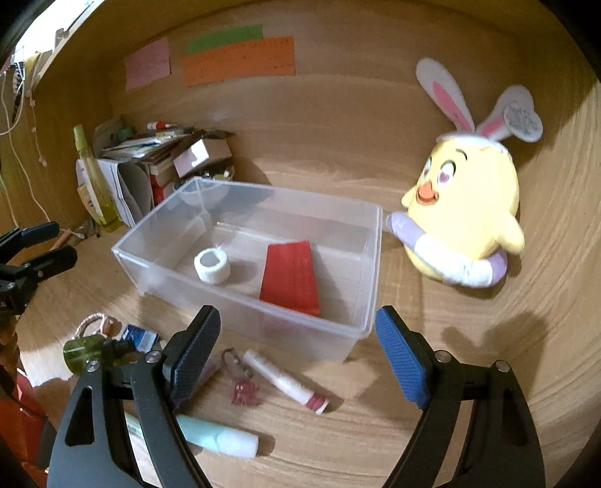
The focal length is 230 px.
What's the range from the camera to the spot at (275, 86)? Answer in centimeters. 28.1 centimeters
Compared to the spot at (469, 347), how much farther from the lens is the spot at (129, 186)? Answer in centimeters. 10.8 centimeters
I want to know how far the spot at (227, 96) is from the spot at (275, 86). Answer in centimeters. 8.5 centimeters
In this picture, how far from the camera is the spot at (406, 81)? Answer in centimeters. 22.3 centimeters
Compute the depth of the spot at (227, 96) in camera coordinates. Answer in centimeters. 30.7 centimeters
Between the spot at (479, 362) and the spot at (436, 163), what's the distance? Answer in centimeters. 22.3 centimeters
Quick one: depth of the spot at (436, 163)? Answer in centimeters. 20.8 centimeters
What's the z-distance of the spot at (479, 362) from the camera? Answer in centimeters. 16.7 centimeters
